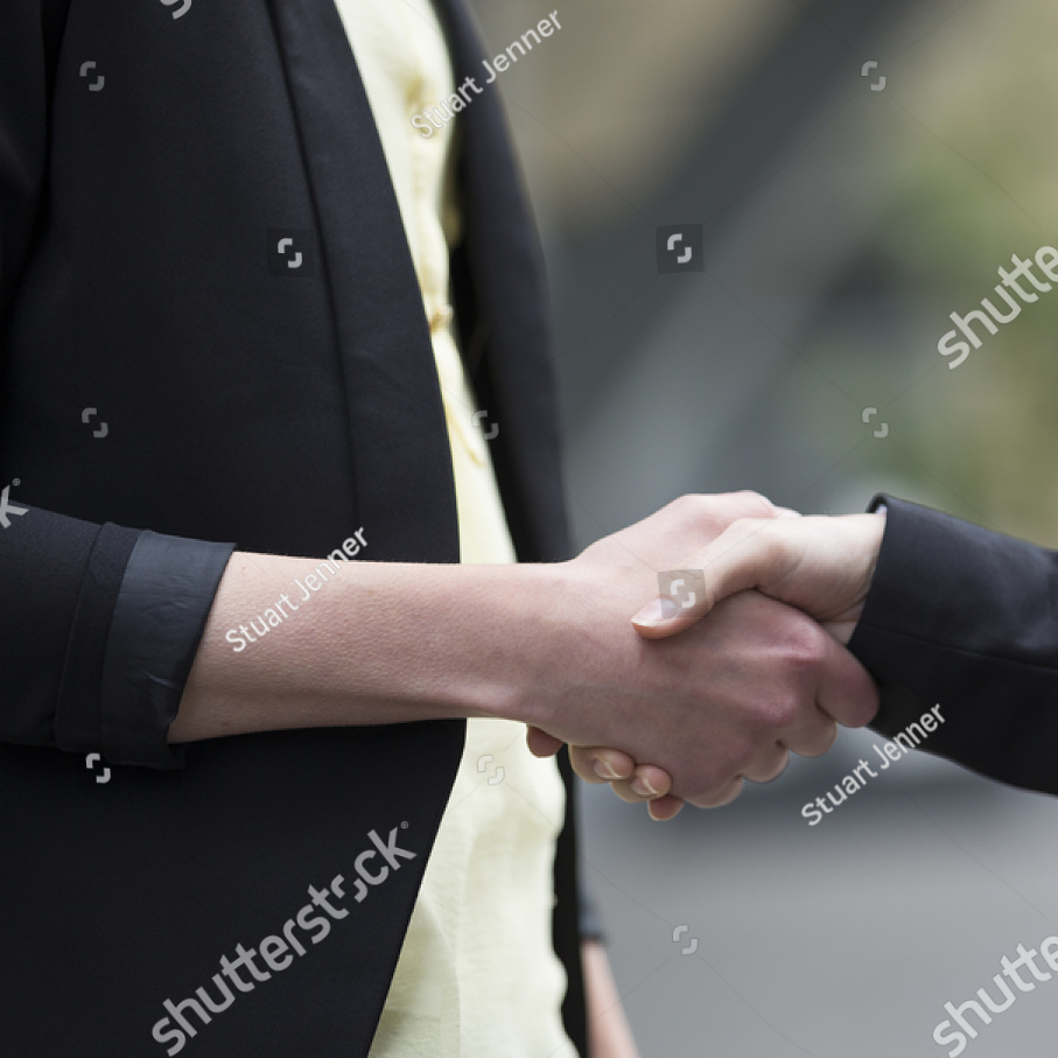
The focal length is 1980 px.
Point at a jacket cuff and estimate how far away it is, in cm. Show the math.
Pixel: (134, 644)
Endpoints: (105, 759), (165, 535)
Size in the image = sqrt((165 - 105)^2 + (759 - 535)^2) = 232 px
Real size: about 8.7 cm
Distance = focal length * real size / size in the image = 1980 * 8.7 / 232 = 74.2 cm
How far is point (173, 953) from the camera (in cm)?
75.8
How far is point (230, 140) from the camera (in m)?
0.772
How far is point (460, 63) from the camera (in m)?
0.917
